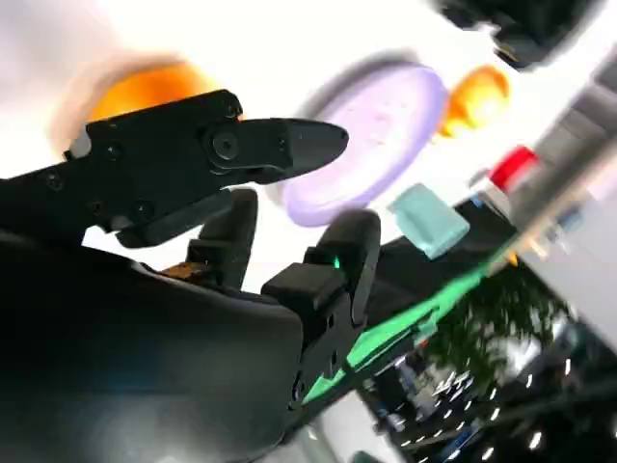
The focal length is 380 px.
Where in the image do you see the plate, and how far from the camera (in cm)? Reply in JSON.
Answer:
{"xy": [376, 135], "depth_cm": 40.4}

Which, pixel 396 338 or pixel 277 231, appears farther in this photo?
pixel 396 338

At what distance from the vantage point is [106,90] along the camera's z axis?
20.6 cm

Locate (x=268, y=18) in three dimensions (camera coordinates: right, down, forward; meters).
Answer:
(-0.025, -0.133, 0.230)

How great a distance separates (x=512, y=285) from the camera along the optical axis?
11.646 feet

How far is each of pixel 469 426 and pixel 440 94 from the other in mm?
5403

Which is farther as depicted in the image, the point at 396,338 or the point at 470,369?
the point at 470,369

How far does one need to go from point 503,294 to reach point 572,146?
6.177 ft

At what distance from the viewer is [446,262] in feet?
3.450

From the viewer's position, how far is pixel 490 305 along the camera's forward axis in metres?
3.690

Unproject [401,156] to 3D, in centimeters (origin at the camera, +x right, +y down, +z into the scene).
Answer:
(11.0, -9.3, 44.9)

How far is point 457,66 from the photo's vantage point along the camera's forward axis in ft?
1.301

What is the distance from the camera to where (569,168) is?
2.137 m

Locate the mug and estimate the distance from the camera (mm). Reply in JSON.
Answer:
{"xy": [424, 222], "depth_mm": 563}

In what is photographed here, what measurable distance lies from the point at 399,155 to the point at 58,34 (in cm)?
35.4

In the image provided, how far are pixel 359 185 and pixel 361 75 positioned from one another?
161 millimetres

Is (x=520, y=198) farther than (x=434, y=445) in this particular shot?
No

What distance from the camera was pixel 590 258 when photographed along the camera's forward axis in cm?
225.0

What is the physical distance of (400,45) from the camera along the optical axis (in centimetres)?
31.9
